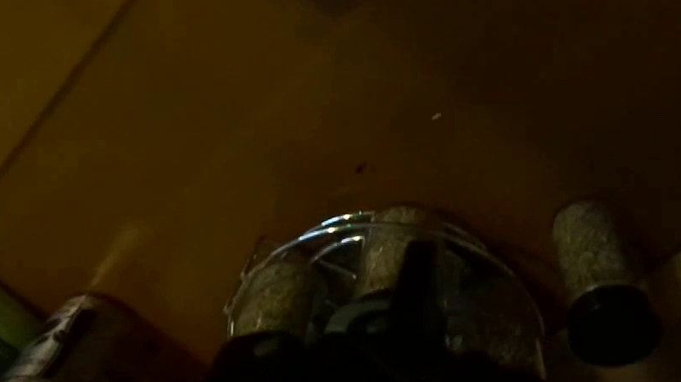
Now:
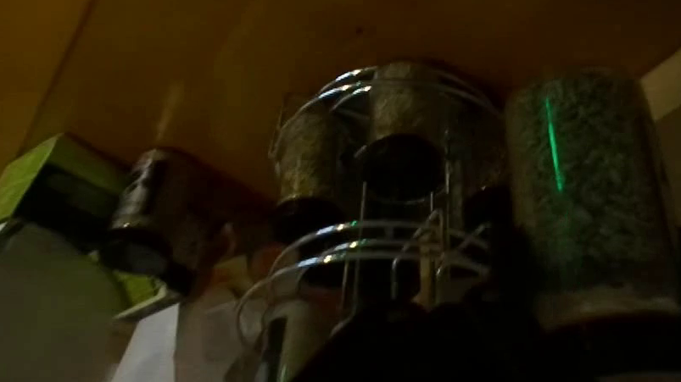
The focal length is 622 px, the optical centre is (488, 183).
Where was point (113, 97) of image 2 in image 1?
[47, 226]
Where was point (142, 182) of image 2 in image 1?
[55, 335]
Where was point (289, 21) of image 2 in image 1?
[279, 151]
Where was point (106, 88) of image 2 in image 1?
[42, 214]
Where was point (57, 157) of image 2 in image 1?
out of view
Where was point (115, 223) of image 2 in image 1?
out of view
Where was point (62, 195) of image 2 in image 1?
out of view
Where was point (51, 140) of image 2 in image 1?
out of view
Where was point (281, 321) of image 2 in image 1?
out of view
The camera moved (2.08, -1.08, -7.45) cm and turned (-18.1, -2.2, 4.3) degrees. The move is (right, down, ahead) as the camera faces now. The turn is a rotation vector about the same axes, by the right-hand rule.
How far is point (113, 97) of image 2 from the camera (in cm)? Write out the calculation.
Same point in image 1: (47, 226)
Lens distortion: small
Corrected for the turn = (47, 226) rotated by (18.1, 2.2, -4.3) degrees = (71, 60)
Disparity in x = 71 − 113 = -42 px
Pixels from centre = 71 − 488 = -417 px
Depth = (focal length × move right − pixels from centre × move ahead) ÷ disparity = (622 × 2.08 − (-417) × (-7.45)) ÷ (-42) = (1293.76 − 3106.65) ÷ (-42) = -1812.89 ÷ (-42) = 43.2 cm
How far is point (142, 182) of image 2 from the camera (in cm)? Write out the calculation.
Same point in image 1: (55, 335)
Lens distortion: small
Corrected for the turn = (55, 335) rotated by (18.1, 2.2, -4.3) degrees = (108, 164)
Disparity in x = 108 − 142 = -34 px
Pixels from centre = 108 − 488 = -380 px
Depth = (focal length × move right − pixels from centre × move ahead) ÷ disparity = (622 × 2.08 − (-380) × (-7.45)) ÷ (-34) = (1293.76 − 2831) ÷ (-34) = -1537.24 ÷ (-34) = 45.2 cm
